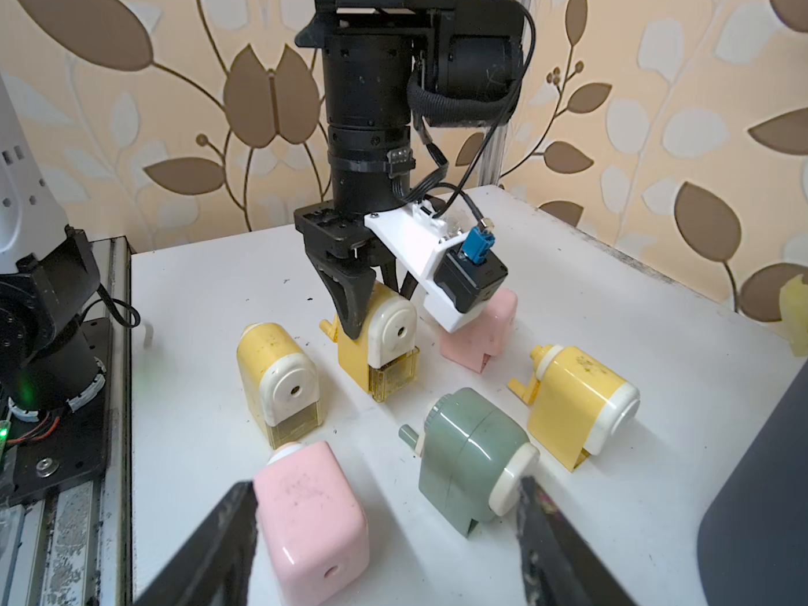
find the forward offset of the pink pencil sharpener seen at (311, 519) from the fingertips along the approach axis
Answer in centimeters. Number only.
8.0

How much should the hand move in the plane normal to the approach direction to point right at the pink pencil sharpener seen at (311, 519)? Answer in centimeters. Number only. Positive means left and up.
[4.5, -12.0]

